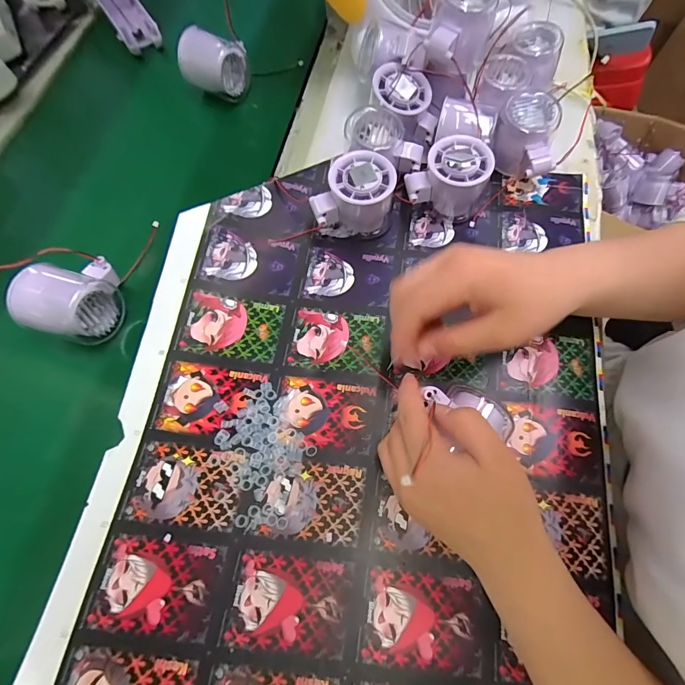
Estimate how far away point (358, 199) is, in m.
0.323
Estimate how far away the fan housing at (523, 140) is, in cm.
38.0
